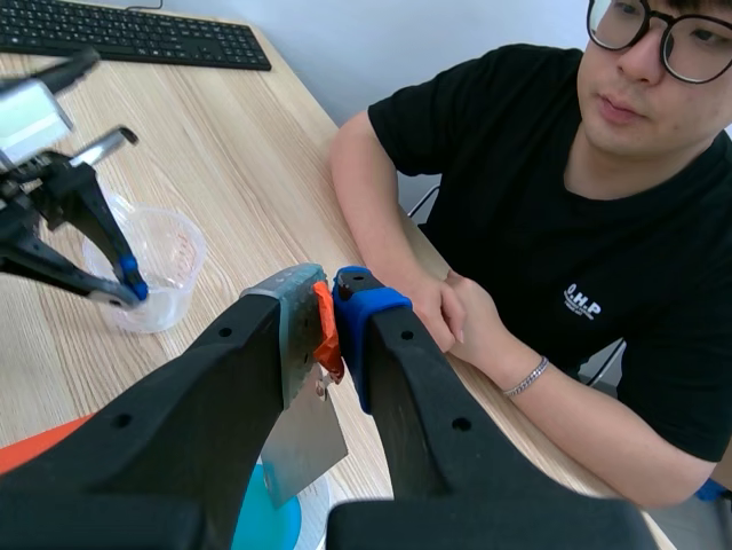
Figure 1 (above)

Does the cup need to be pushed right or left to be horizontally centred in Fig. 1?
right
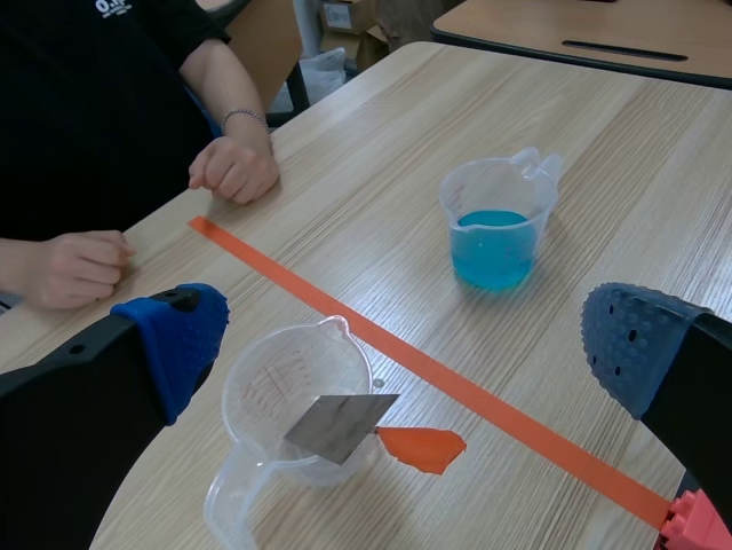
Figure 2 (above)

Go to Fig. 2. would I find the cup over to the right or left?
right
